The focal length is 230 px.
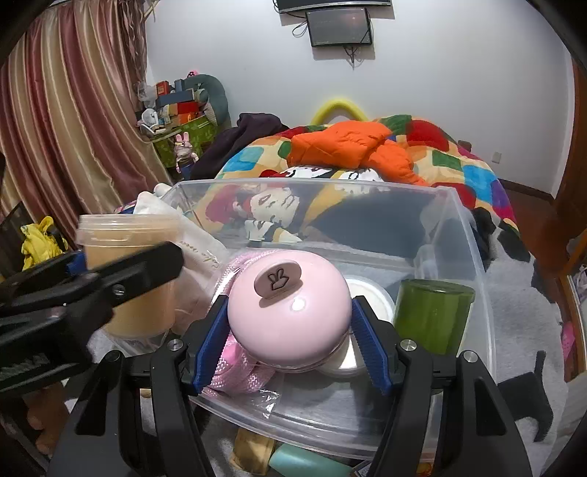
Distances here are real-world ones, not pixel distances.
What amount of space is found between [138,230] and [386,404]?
17.5 centimetres

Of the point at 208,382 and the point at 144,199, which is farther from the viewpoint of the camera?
the point at 144,199

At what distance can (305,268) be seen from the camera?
0.101 meters

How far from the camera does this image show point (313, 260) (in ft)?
0.346

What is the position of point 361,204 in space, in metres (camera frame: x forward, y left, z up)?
(0.164, -0.054, 0.030)

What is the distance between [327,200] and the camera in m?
0.170

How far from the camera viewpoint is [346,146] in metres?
0.326

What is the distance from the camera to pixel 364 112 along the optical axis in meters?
1.333

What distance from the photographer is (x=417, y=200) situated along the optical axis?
14.3 cm

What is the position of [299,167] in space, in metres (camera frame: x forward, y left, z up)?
(0.373, -0.017, 0.131)

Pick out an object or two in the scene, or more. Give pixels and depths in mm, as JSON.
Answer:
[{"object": "pink dome", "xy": [290, 316], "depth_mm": 87}, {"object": "green jar", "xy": [433, 316], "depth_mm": 79}]

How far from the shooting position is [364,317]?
0.089 meters

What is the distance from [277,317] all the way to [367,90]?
1637 mm

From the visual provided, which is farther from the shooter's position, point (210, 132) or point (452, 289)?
point (210, 132)

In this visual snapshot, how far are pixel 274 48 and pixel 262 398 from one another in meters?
1.782

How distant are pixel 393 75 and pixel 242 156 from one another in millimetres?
1216

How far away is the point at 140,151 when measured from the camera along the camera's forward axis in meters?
1.397
